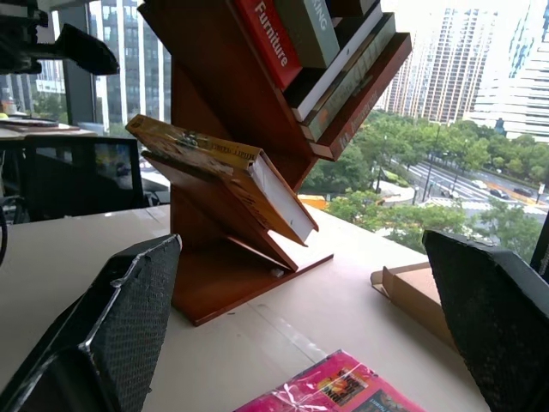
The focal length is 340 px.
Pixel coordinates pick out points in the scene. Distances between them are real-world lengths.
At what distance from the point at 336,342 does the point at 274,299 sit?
0.105 meters

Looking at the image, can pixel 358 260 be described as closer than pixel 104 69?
No

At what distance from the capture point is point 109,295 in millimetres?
65

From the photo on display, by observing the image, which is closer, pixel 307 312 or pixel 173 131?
pixel 173 131

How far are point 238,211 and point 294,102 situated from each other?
14.3 cm

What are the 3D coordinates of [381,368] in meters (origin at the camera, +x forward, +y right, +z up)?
(0.355, 0.118, -0.172)

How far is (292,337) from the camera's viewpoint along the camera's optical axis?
1.296 feet

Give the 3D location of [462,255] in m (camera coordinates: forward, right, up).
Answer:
(0.081, 0.047, -0.012)

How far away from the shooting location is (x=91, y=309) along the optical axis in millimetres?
63

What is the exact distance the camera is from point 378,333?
16.25 inches

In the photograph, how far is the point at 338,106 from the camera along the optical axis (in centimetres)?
35.9

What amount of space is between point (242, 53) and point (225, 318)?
0.302 meters

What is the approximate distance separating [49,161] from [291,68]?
92.7cm

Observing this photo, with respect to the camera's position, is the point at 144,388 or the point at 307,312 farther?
the point at 307,312

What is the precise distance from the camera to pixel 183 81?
40.9 cm

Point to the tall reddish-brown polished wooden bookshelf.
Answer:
(225,103)

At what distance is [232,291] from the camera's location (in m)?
0.462

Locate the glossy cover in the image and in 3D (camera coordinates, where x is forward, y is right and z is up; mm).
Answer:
(225, 174), at (323, -43, 30)

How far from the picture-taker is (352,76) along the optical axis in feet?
1.167
